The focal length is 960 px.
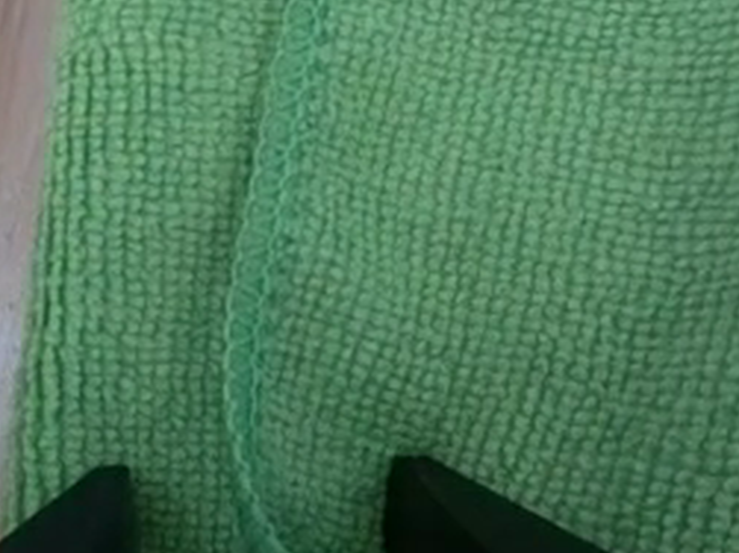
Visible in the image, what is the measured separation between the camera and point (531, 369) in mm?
110

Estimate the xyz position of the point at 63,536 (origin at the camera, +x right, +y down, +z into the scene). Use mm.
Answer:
(-26, 23, 79)

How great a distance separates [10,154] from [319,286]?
40 mm

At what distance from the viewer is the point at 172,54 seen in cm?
11.1

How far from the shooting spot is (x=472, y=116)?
114mm

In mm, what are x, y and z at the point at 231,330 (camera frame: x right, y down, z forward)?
(-16, 6, 106)

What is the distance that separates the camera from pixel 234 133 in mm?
111

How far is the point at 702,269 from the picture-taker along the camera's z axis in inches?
4.43

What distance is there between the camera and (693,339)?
0.111 meters

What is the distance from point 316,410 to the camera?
107 mm

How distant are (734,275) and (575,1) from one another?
0.035 metres

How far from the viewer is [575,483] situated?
10.9 cm

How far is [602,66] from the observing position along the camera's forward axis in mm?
116

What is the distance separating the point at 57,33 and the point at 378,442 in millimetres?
61

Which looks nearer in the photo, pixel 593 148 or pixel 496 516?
pixel 496 516

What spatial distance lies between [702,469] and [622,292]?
2.0 centimetres

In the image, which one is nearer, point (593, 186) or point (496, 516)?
point (496, 516)

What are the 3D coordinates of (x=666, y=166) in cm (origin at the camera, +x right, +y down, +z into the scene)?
(3.2, -1.2, 11.5)

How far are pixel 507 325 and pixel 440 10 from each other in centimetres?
3.7
